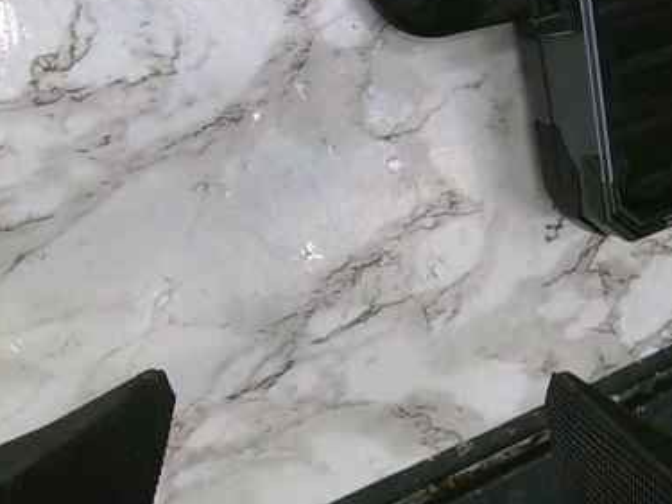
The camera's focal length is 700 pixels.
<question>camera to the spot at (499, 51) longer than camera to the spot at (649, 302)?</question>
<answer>No.</answer>
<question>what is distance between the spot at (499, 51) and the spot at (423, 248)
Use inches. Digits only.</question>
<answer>3.4</answer>
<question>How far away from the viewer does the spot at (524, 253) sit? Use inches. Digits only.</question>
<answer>12.3</answer>
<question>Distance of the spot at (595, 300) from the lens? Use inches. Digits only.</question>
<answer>13.1</answer>
